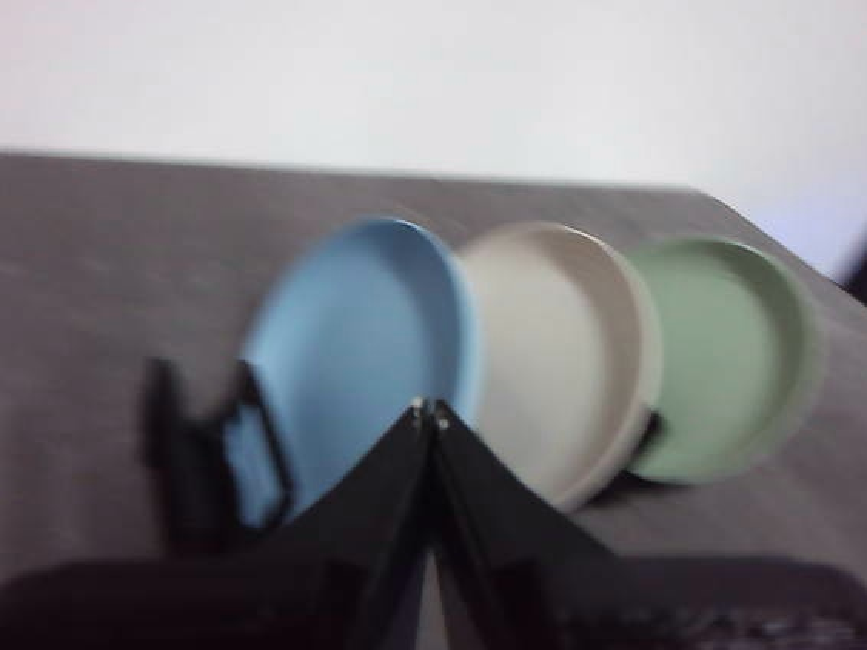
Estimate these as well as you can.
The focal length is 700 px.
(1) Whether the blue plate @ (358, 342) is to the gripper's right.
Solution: Nope
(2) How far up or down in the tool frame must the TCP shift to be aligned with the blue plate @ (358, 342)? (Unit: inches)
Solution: Down by 4.5 inches
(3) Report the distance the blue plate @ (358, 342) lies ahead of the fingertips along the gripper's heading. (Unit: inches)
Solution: 10.8 inches
